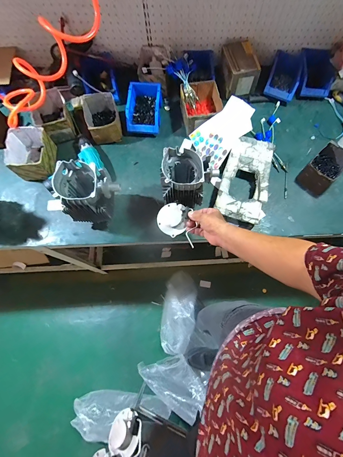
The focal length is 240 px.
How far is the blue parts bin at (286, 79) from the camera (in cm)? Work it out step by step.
Endpoints: (298, 52), (281, 102)
Real span ≈ 21.0 cm
Apparent span = √((298 - 281)² + (102 - 52)²) = 53 px
Distance from the camera = focal length · real span / apparent span = 240 · 21.0 / 53 = 95.1 cm
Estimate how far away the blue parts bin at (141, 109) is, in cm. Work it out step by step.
Endpoints: (143, 82), (143, 134)
Real span ≈ 19.4 cm
Apparent span = 134 - 82 = 52 px
Distance from the camera = focal length · real span / apparent span = 240 · 19.4 / 52 = 89.5 cm
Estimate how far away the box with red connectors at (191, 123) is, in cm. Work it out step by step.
Endpoints: (191, 82), (191, 133)
Real span ≈ 18.6 cm
Apparent span = 133 - 82 = 51 px
Distance from the camera = focal length · real span / apparent span = 240 · 18.6 / 51 = 87.5 cm
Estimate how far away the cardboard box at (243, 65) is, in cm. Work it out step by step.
Endpoints: (241, 38), (241, 96)
Real span ≈ 22.3 cm
Apparent span = 96 - 38 = 58 px
Distance from the camera = focal length · real span / apparent span = 240 · 22.3 / 58 = 92.3 cm
